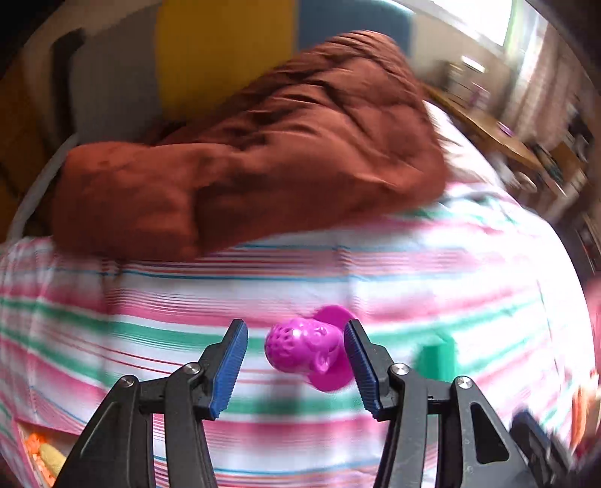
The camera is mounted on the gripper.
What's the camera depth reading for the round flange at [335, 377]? 5 inches
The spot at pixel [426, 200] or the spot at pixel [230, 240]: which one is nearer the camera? the spot at pixel [230, 240]
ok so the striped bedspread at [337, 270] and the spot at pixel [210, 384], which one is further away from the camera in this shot the striped bedspread at [337, 270]
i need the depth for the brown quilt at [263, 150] 7 inches
